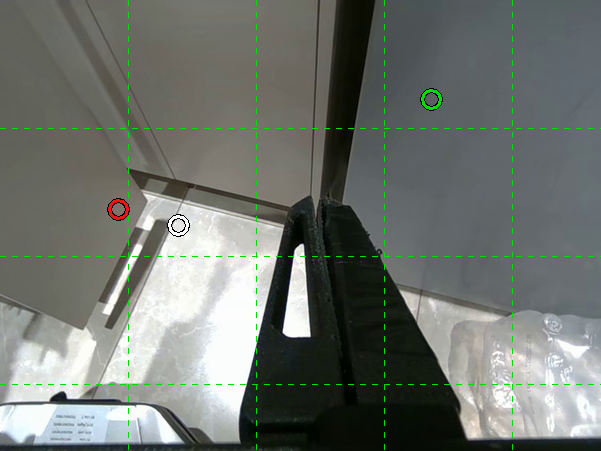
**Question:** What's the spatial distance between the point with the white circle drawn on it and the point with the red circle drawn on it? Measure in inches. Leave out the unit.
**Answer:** 7

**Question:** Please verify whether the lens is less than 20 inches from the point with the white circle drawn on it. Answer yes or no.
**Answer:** No.

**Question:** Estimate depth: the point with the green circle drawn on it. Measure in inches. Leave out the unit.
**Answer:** 16

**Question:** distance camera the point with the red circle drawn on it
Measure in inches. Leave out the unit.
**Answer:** 32

